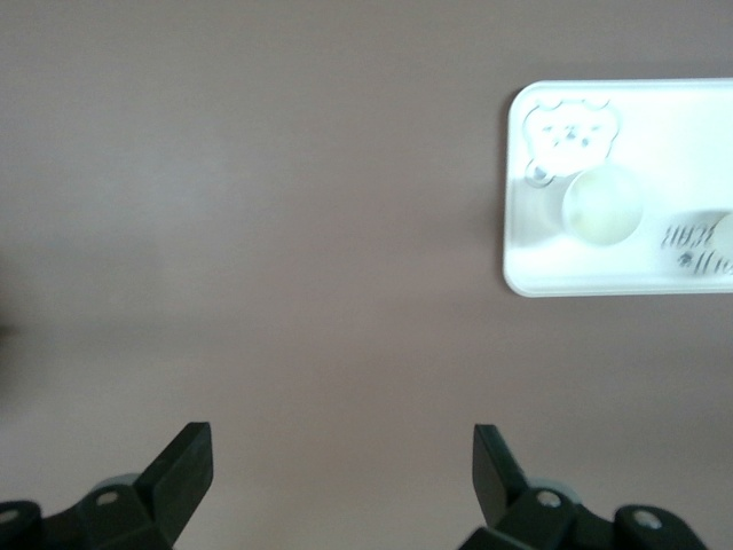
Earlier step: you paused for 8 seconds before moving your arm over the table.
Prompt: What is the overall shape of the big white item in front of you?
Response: Rectangle with rounded corners

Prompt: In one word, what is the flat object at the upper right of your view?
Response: Tray

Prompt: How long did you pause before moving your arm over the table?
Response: I paused for 8 seconds.

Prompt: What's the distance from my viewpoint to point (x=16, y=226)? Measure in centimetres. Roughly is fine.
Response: ~47 centimetres

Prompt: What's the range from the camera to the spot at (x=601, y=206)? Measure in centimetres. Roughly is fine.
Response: ~47 centimetres

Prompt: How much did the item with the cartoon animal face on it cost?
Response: I can't tell its price from this photo.

